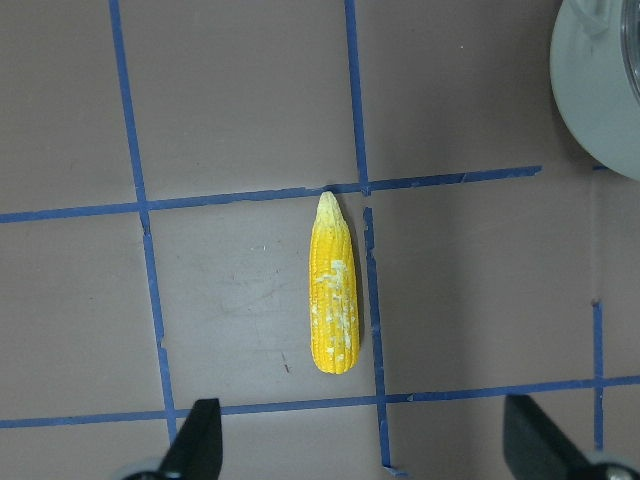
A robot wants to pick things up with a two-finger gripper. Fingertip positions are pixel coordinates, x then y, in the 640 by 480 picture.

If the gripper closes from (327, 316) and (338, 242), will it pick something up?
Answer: No

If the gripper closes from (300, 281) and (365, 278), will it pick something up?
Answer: Yes

